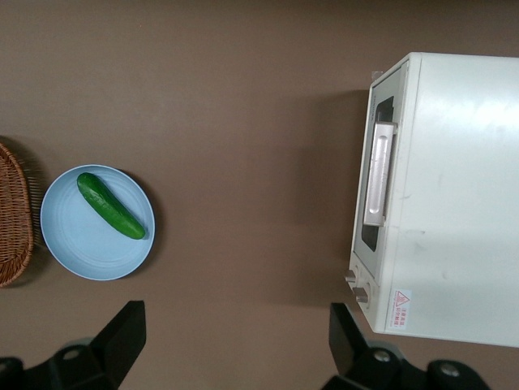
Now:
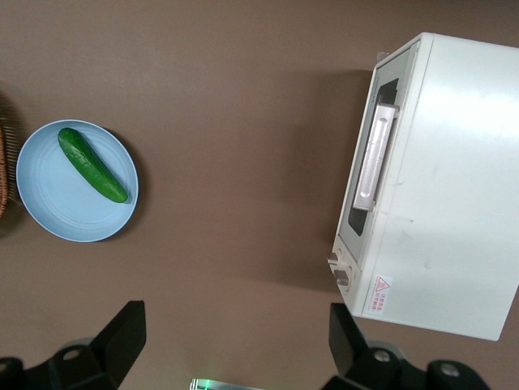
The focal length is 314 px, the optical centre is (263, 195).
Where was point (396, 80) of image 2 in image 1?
[392, 97]
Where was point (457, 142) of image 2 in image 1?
[458, 151]
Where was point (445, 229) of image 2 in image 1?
[458, 237]
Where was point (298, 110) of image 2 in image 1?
[301, 134]
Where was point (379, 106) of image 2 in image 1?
[377, 125]
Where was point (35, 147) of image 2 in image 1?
[56, 193]
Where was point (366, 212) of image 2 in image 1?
[377, 227]
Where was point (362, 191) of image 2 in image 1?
[371, 207]
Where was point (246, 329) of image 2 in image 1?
[271, 355]
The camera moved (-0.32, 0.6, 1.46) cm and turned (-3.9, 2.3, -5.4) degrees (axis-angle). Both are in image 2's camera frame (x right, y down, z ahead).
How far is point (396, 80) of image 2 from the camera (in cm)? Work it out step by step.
Match in image 1: (392, 97)
Lens distortion: small
Corrected for the turn = (392, 97) rotated by (3.9, -2.3, 5.4) degrees = (390, 87)
Disparity in y = 87 - 80 = 7 px, too small to triangulate
Depth by eye ≈ 40.5 cm
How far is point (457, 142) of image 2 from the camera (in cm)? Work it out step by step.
Match in image 1: (458, 151)
Lens distortion: small
Corrected for the turn = (458, 151) rotated by (3.9, -2.3, 5.4) degrees = (447, 148)
Disparity in x = 447 - 457 = -10 px
Pixels from centre = 447 - 263 = 184 px
Depth = (focal length * move right - pixels from centre * move ahead) / disparity = (314 * (-0.32) - 184 * 1.46) / (-10) = (-100.48 - 268.64) / (-10) = -369.12 / (-10) = 36.9 cm
